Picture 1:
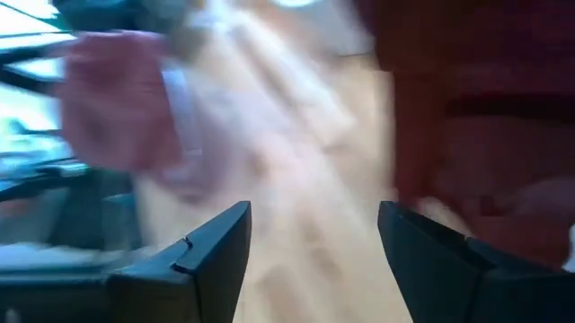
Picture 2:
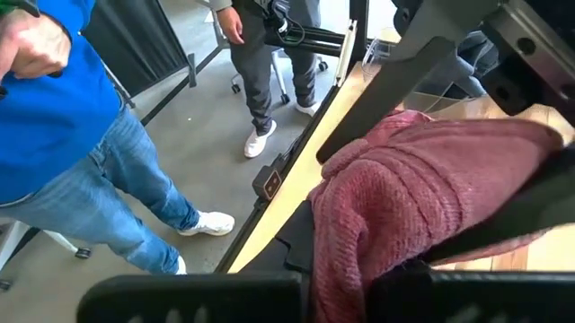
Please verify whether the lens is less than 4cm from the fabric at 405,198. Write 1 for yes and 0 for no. 0
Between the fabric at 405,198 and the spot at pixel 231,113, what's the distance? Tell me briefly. Looks like 198.6cm.
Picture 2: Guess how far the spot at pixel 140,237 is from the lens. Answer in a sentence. It's roughly 97.4cm from the lens.
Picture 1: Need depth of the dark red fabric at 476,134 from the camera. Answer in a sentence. It's 17.8cm away.
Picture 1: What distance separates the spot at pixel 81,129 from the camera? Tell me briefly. 32.0cm.
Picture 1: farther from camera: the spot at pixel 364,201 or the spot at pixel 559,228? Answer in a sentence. The spot at pixel 364,201 is further.
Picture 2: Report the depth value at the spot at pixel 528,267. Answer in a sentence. I'd say 41.8cm.
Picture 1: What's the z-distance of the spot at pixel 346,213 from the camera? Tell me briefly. Roughly 23.1cm.
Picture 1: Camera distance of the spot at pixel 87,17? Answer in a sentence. I'd estimate 38.3cm.
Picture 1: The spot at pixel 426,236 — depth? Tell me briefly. Roughly 7.6cm from the viewpoint.
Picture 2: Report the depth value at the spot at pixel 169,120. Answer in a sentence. That's 203.5cm.
